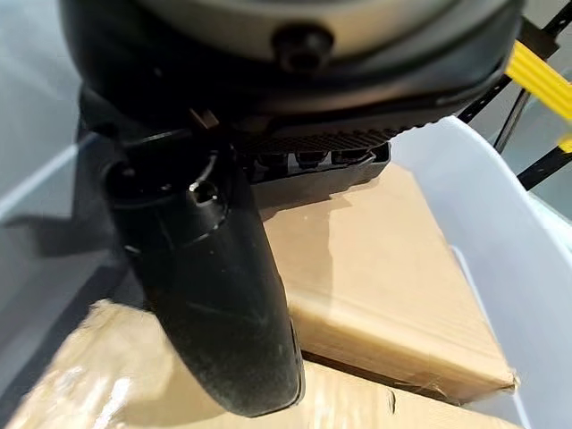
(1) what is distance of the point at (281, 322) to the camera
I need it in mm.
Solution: 74
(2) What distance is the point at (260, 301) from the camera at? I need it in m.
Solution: 0.067
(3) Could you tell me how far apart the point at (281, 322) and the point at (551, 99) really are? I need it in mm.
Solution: 841
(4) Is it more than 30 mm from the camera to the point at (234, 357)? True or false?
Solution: true
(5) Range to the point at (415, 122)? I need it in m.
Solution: 0.062
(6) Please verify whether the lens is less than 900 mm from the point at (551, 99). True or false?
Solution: true
